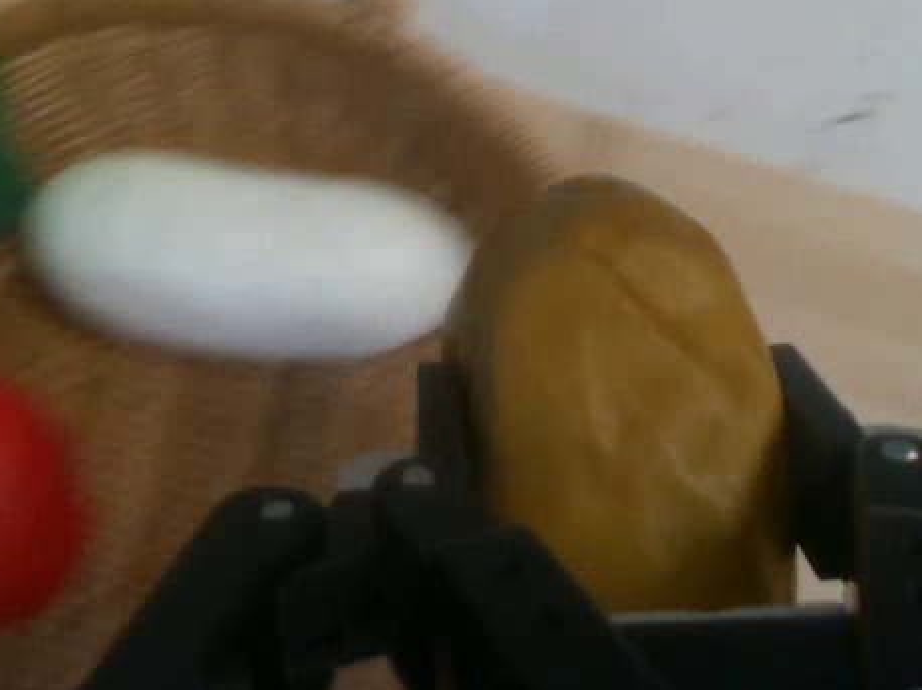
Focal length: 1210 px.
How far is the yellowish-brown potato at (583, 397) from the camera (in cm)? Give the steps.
Real size: about 4.0 cm
Endpoints: (472, 406), (779, 382)
Size in the image = sqrt((779 - 472)^2 + (406 - 382)^2) = 308 px
Depth = focal length * real size / size in the image = 1210 * 4.0 / 308 = 15.7 cm
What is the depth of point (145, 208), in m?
0.351
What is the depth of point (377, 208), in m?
0.357
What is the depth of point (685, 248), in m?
0.170
